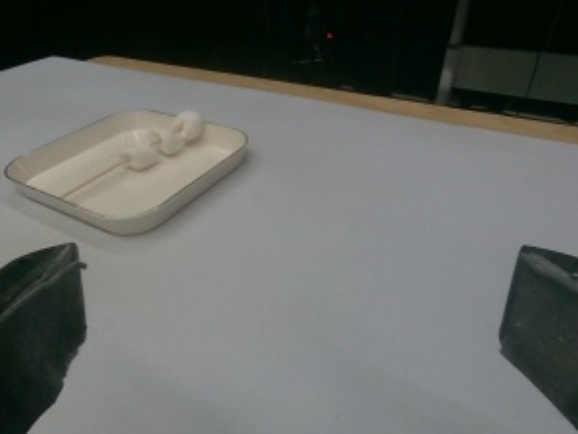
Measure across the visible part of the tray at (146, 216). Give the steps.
Real size: about 15.6 cm
Opposite edges: (50, 208), (228, 128)
Apparent size = sqrt((228 - 50)^2 + (208 - 128)^2) = 195 px
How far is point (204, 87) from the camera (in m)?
0.516
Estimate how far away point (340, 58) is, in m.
1.815
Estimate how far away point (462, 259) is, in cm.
24.3
